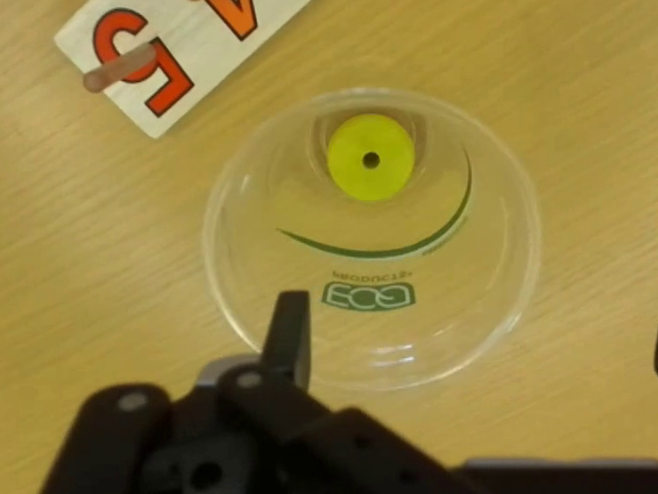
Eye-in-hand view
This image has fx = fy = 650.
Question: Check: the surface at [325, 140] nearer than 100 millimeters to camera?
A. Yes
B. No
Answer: B.

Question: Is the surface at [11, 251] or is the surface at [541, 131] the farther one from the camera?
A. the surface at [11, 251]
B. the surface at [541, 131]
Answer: A.

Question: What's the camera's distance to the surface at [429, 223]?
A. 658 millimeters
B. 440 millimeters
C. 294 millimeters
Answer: C.

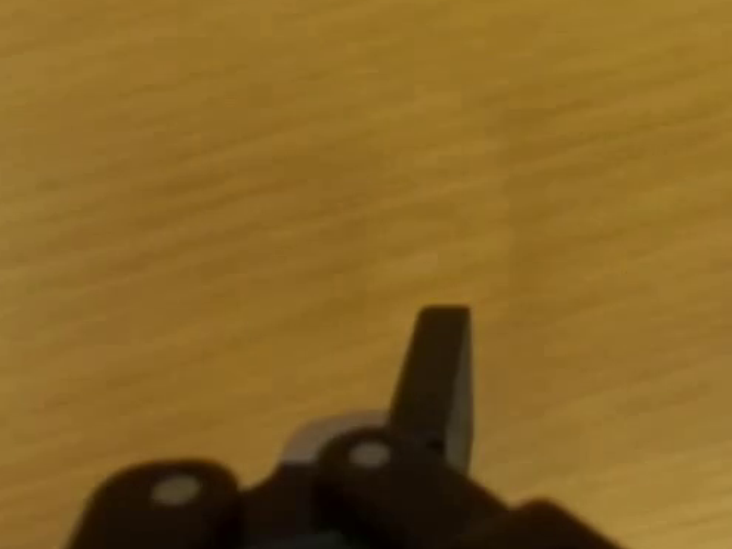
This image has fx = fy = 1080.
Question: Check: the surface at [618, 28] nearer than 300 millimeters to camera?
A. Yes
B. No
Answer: A.

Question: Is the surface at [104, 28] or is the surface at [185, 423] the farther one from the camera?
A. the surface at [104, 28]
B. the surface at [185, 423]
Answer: B.

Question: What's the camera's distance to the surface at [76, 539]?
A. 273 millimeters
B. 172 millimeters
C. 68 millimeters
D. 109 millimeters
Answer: D.

